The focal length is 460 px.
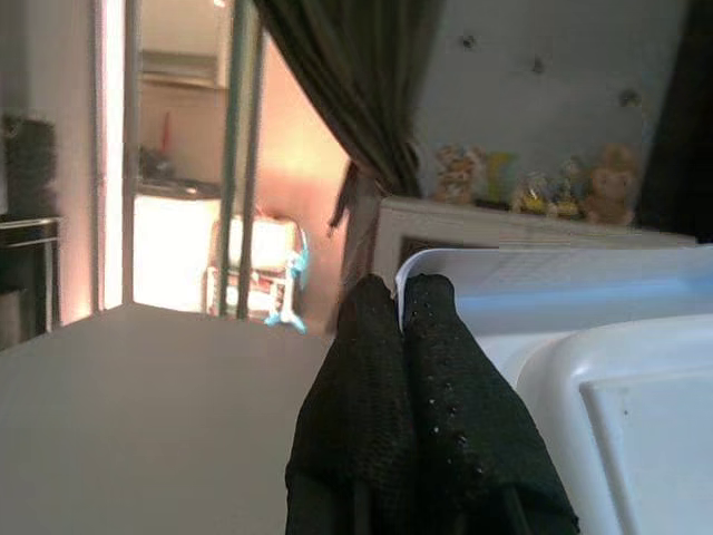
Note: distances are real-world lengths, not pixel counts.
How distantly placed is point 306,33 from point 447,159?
504mm

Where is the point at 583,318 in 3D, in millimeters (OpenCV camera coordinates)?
(60, 13, 119)

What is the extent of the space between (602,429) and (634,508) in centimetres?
1.5

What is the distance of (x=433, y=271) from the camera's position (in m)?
0.10

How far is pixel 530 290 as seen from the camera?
0.403 ft

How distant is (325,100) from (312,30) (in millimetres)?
182

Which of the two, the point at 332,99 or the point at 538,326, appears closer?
the point at 538,326

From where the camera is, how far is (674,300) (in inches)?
5.11

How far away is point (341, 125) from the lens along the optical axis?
1.24 meters

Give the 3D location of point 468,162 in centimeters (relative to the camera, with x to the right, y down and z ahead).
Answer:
(28.7, -27.8, 118.3)

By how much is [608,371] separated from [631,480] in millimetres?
25

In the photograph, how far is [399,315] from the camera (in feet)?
0.28

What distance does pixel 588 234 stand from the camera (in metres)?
0.97

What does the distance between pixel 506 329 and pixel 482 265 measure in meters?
0.02

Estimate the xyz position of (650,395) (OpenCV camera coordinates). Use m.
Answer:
(0.066, 0.029, 0.101)

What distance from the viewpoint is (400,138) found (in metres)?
1.23

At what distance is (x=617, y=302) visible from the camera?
125mm

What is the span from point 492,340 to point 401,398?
6.5 centimetres

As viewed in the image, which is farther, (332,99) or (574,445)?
(332,99)

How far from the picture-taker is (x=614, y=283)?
0.13 meters
